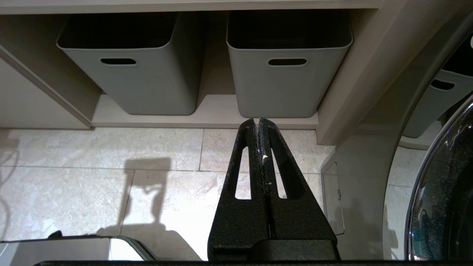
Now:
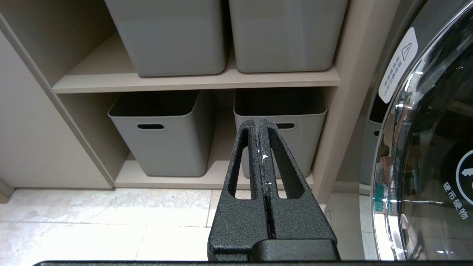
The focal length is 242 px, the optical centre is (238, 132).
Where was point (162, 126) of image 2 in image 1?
[134, 61]
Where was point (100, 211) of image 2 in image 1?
[81, 154]
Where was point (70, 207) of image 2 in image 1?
[47, 149]
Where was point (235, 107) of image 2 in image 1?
[229, 36]
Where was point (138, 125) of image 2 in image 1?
[101, 60]
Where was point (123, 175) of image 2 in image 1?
[100, 113]
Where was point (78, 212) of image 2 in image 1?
[57, 155]
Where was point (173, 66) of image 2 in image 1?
out of view
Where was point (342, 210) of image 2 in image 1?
[355, 172]
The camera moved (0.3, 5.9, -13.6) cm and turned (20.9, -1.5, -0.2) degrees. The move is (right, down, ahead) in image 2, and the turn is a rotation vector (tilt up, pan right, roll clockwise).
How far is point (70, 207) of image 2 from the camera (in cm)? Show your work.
Same point in image 1: (47, 149)
Lens distortion: small
Corrected for the turn = (47, 149) rotated by (-20.9, 1.5, 0.2) degrees = (39, 242)
Shift in y = 242 - 207 = 35 px
Pixels from centre = 242 - 132 = 110 px
Depth = (focal length * move down - pixels from centre * move ahead) / shift = (242 * 5.9 - 110 * (-13.6)) / 35 = (1427.8 - (-1496)) / 35 = 2923.8 / 35 = 83.5 cm
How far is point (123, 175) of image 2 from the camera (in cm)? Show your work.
Same point in image 1: (100, 113)
Lens distortion: small
Corrected for the turn = (100, 113) rotated by (-20.9, 1.5, 0.2) degrees = (103, 202)
Shift in y = 202 - 175 = 27 px
Pixels from centre = 202 - 132 = 70 px
Depth = (focal length * move down - pixels from centre * move ahead) / shift = (242 * 5.9 - 70 * (-13.6)) / 27 = (1427.8 - (-952)) / 27 = 2379.8 / 27 = 88.1 cm
